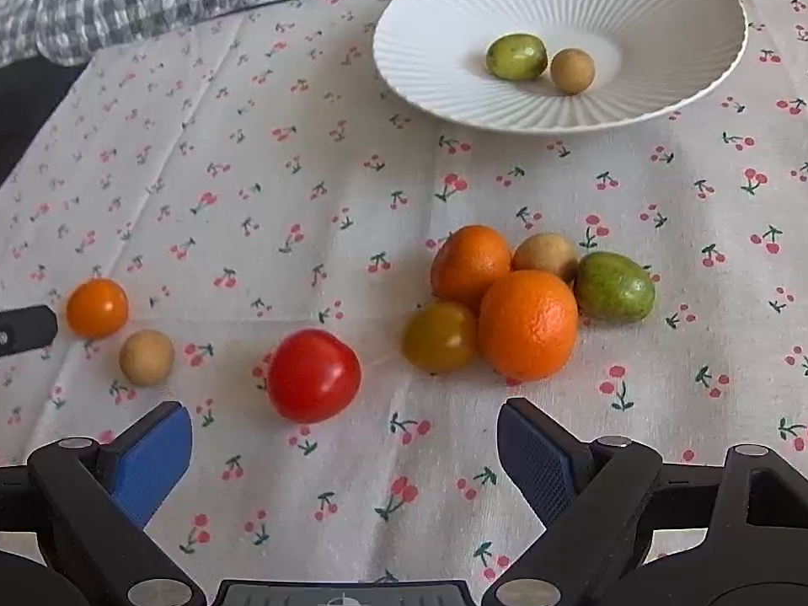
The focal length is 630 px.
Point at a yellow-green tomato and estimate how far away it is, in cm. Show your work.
Location: (440, 333)
Edge pixels: (439, 301), (439, 372)
Size in pixels = 372 − 301 = 71 px
Real size ≈ 2.8 cm
Depth = focal length × real size ÷ size in pixels = 630 × 2.8 ÷ 71 = 24.8 cm
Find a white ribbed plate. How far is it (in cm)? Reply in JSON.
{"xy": [660, 25], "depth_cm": 31.4}
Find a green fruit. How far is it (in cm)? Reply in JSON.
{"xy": [613, 287], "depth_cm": 22.5}
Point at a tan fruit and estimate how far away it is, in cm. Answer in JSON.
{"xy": [553, 253], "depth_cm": 24.4}
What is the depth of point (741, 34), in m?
0.260
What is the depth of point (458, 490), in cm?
21.6
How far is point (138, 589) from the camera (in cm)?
5.7
